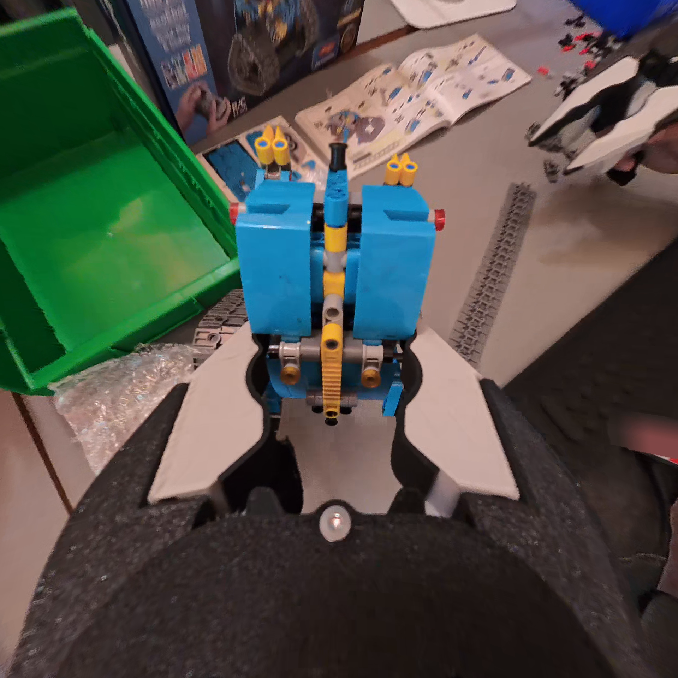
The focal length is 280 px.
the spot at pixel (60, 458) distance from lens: 10.1 inches
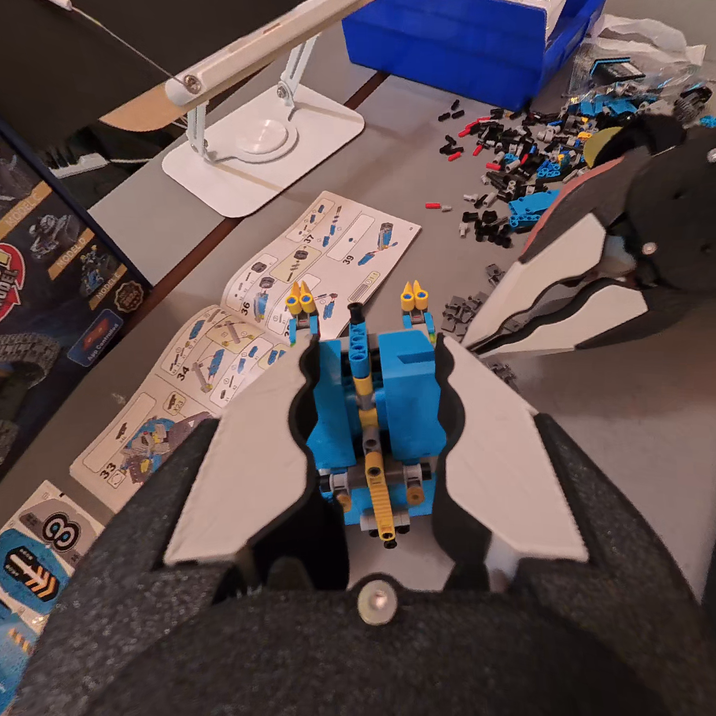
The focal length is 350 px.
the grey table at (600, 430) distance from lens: 10.4 inches
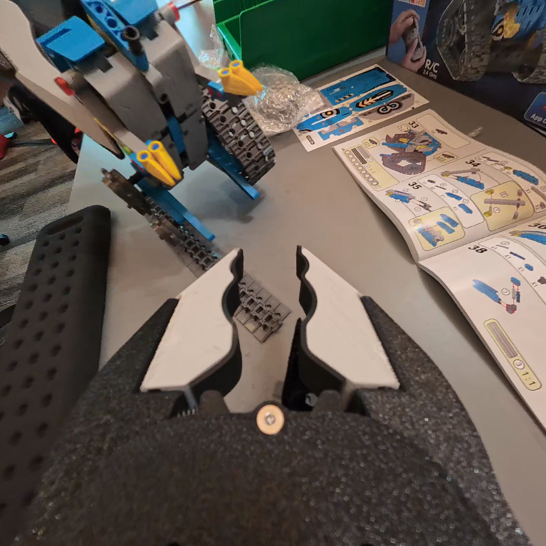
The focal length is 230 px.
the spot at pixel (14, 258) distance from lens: 57.0 inches
